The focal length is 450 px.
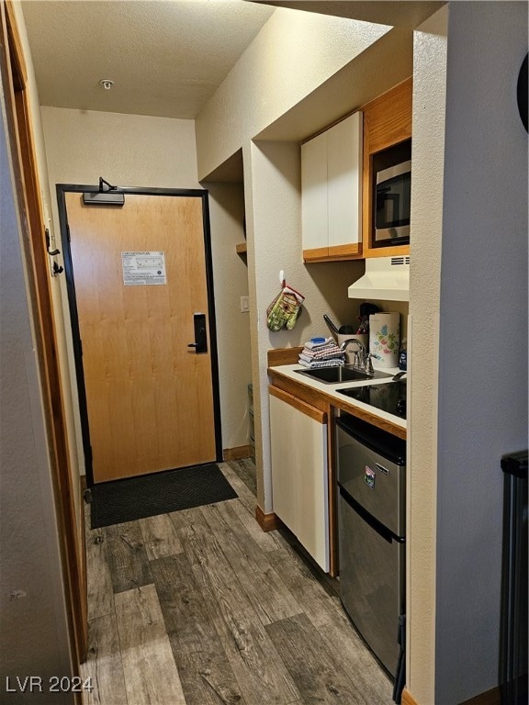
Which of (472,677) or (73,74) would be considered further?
(73,74)

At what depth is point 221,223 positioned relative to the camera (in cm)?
342

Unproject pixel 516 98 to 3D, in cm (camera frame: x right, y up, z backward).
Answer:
(68, 69, -121)

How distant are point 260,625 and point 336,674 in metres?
0.37

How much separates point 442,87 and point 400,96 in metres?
0.62

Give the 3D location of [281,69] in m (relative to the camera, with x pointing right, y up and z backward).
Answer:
(0.07, 1.23, -1.96)

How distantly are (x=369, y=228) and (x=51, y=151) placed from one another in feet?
7.21

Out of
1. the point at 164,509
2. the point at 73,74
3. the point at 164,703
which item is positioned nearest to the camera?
the point at 164,703

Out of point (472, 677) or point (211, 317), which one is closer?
point (472, 677)

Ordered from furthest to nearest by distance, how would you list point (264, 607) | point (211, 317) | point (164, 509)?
point (211, 317)
point (164, 509)
point (264, 607)

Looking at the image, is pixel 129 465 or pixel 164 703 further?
pixel 129 465

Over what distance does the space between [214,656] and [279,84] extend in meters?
2.39

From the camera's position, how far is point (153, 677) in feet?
5.47

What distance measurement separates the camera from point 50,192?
2818 millimetres

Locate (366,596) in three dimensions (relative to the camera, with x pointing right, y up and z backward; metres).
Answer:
(0.39, -0.93, -1.71)

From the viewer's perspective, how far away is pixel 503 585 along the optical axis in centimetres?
142

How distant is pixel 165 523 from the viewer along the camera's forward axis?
2738 millimetres

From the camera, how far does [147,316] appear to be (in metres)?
3.27

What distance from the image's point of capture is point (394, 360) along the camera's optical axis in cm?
232

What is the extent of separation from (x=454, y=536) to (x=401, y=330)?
1208mm

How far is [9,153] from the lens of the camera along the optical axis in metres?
0.82

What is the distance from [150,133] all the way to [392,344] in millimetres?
2233

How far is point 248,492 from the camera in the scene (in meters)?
3.07
